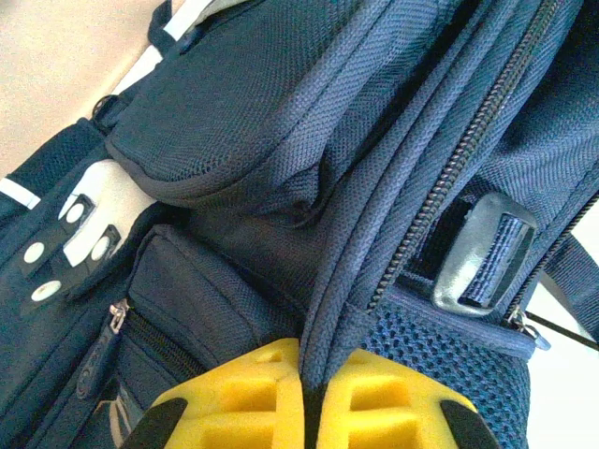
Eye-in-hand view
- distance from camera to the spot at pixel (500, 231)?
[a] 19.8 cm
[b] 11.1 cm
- [b]
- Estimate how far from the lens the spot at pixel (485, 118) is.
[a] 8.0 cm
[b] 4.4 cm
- [a]
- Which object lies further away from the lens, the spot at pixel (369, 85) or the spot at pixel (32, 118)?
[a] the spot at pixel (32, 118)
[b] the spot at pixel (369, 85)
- [a]
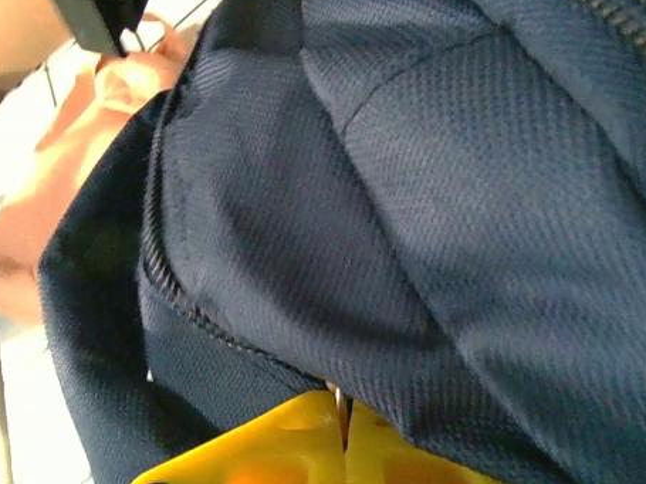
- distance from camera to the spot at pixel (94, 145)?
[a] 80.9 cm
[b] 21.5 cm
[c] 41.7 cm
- [c]
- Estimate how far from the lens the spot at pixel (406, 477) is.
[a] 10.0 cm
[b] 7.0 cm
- [b]
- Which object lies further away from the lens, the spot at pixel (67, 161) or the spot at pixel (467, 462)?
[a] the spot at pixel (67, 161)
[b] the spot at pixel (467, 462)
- [a]
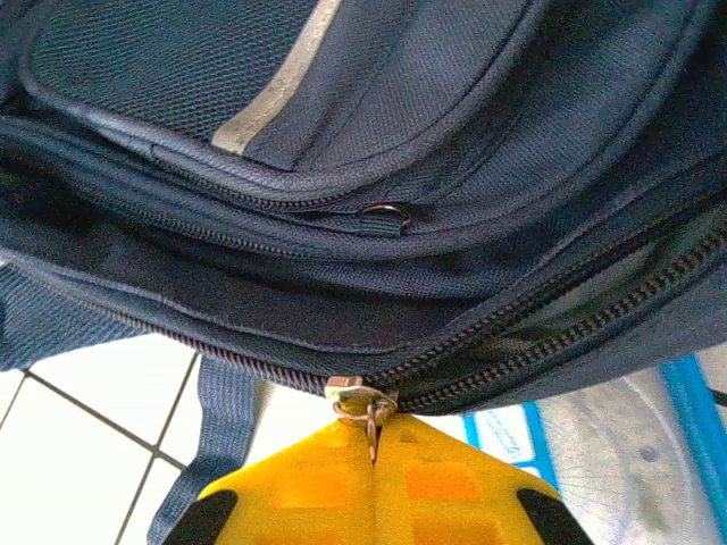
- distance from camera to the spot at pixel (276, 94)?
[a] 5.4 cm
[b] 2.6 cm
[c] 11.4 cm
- [c]
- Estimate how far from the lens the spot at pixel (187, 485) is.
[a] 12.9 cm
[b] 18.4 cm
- [b]
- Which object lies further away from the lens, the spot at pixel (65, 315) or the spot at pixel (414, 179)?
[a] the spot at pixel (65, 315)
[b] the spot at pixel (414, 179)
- [a]
